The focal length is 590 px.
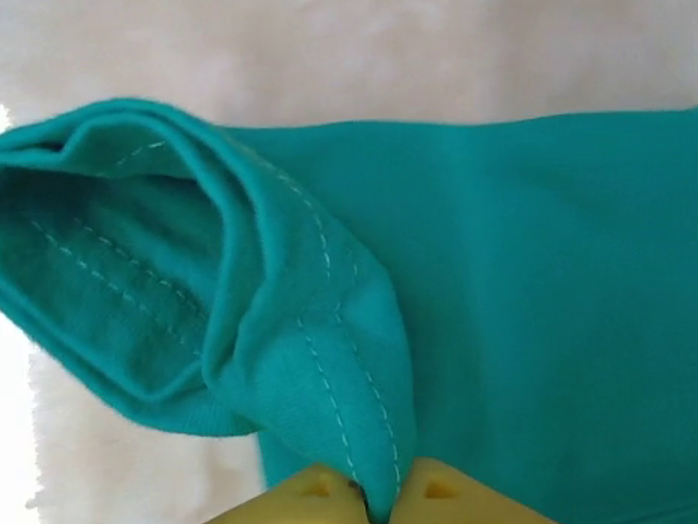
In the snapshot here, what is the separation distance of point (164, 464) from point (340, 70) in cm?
12.0

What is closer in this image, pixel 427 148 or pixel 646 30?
pixel 427 148

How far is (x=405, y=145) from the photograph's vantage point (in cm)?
16.7

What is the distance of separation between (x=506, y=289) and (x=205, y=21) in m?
0.112

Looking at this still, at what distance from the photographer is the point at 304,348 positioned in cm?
7.9

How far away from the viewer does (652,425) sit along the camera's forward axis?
6.69 inches

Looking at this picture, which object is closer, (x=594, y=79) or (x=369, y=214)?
(x=369, y=214)

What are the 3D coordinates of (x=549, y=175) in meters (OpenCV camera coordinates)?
(0.059, -0.025, 0.171)

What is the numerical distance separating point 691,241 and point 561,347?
54mm

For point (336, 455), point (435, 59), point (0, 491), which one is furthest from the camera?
point (435, 59)

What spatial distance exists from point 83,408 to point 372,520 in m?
0.112

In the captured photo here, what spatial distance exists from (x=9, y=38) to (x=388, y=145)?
4.09 inches

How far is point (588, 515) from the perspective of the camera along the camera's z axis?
16.7cm

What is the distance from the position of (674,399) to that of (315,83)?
0.465 ft

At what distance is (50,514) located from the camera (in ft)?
0.510

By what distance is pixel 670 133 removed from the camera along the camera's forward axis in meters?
0.179

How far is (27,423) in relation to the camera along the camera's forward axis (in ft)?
0.511

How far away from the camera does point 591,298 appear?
0.168 m

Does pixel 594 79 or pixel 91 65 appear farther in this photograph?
pixel 594 79

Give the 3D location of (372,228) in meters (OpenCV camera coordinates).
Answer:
(0.006, -0.009, 0.161)

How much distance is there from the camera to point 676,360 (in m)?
0.172

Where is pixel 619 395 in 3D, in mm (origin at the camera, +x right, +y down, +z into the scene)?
(79, 39, 169)

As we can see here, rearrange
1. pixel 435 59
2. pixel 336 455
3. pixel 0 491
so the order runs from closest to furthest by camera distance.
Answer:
pixel 336 455
pixel 0 491
pixel 435 59
